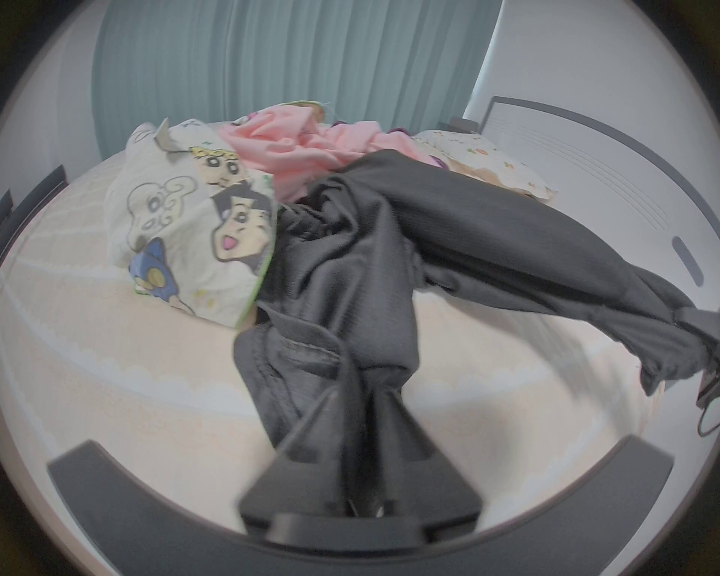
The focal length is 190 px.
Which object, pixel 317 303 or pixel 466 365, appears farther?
pixel 466 365

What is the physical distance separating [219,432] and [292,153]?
0.175m

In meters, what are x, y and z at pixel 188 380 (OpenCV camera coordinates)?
(-0.089, 0.049, 0.075)

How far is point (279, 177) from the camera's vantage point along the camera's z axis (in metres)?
0.125

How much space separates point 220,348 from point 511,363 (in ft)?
0.634

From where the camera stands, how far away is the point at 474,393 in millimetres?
100

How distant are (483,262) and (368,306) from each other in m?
0.075

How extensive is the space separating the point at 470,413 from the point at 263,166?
20.6 centimetres

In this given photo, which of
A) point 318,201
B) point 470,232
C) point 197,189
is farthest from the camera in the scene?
point 318,201

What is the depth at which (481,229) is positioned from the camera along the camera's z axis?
0.311ft

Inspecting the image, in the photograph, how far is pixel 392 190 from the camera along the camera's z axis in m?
0.113

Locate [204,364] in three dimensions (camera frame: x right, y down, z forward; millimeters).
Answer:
(-83, 41, 83)

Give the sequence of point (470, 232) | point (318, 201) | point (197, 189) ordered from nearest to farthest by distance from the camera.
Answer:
point (197, 189)
point (470, 232)
point (318, 201)

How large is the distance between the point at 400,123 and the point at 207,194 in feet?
5.312

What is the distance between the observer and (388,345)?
0.084 metres

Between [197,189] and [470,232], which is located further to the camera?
[470,232]

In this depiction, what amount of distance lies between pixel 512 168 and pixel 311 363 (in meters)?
0.859

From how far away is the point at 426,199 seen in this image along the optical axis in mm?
106

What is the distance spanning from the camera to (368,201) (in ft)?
0.331

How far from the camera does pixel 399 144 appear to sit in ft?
0.573

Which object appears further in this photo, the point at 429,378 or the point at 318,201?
the point at 318,201

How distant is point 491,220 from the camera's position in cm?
9.3

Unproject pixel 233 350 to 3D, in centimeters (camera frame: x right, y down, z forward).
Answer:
(-6.7, 3.4, 9.1)
